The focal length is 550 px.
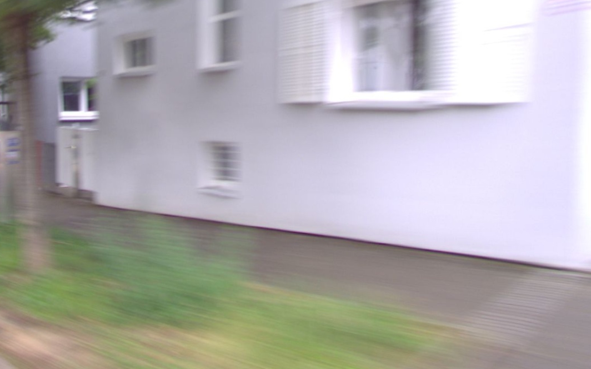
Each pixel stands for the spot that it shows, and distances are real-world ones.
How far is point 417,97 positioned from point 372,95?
58cm

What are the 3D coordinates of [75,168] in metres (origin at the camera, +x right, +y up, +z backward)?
(-5.11, 0.34, -12.45)

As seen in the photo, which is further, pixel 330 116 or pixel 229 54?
pixel 229 54

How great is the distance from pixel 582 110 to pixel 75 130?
11555mm

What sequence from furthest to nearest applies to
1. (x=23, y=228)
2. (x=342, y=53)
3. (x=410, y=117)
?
(x=23, y=228)
(x=342, y=53)
(x=410, y=117)

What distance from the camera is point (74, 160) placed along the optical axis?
12.3 m

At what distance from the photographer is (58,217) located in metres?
10.2

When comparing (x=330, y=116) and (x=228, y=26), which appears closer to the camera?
(x=330, y=116)

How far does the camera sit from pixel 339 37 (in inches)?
261

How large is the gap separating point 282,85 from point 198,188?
2412 millimetres

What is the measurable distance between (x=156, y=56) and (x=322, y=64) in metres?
3.74

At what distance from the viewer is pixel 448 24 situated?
560 cm

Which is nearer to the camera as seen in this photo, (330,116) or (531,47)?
(531,47)

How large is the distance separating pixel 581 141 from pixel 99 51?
8.71 m

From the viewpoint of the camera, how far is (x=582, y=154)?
16.4 feet

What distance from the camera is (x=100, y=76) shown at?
417 inches

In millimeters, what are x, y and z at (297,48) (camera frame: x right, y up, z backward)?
(30, 1678, -6973)

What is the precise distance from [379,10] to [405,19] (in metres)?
0.40

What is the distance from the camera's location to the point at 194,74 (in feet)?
28.0

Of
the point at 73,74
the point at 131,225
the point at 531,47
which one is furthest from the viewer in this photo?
the point at 73,74

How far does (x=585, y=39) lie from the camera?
4.88 metres

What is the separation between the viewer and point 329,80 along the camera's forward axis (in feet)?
22.0

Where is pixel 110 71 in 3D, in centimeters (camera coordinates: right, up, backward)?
(-359, 212, -1035)
